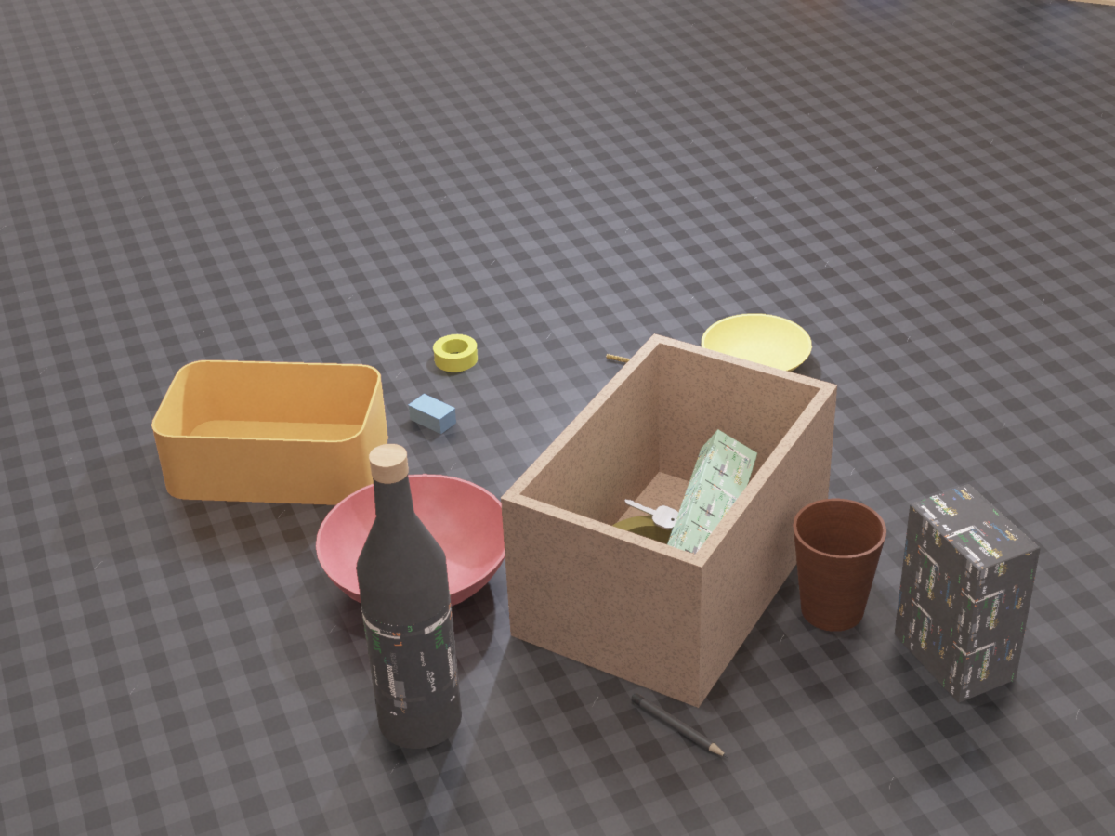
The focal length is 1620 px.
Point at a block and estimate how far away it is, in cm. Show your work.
Location: (432, 413)
Edges: (411, 404), (453, 423)
Size in pixels = √((453 − 411)² + (423 − 404)²) = 46 px
True size ≈ 5.3 cm
Depth = focal length × true size / size in pixels = 1620 × 5.3 / 46 = 186.7 cm
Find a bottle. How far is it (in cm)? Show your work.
Location: (407, 614)
Edges: (360, 602), (449, 590)
Size in pixels = √((449 − 360)² + (602 − 590)²) = 90 px
True size ≈ 7.4 cm
Depth = focal length × true size / size in pixels = 1620 × 7.4 / 90 = 133.2 cm
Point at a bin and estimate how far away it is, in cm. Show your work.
Location: (269, 414)
Edges: (152, 429), (386, 435)
Size in pixels = √((386 − 152)² + (435 − 429)²) = 234 px
True size ≈ 24.9 cm
Depth = focal length × true size / size in pixels = 1620 × 24.9 / 234 = 172.4 cm
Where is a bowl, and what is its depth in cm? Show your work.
Location: (760, 340)
Edges: (713, 324), (809, 351)
Size in pixels = √((809 − 713)² + (351 − 324)²) = 100 px
True size ≈ 12.0 cm
Depth = focal length × true size / size in pixels = 1620 × 12.0 / 100 = 194.4 cm
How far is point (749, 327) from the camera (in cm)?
194.1
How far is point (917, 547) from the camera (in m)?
1.45
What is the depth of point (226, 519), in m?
1.71
